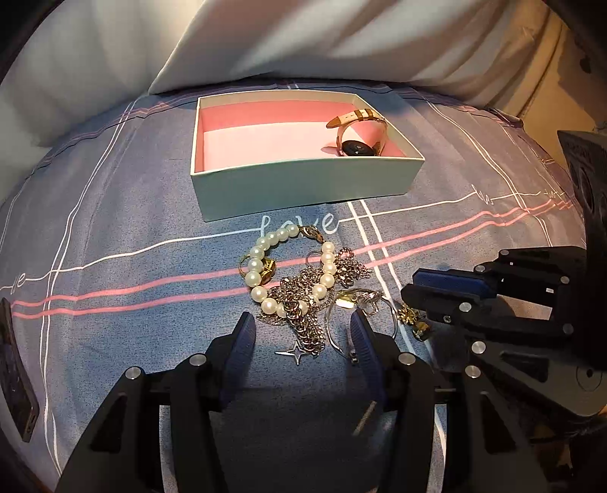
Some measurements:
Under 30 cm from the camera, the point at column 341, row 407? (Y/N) Y
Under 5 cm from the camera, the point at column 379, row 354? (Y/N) N
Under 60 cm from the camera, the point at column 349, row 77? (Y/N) Y
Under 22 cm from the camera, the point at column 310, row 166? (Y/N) Y
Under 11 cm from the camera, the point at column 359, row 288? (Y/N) N
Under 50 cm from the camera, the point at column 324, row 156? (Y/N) Y
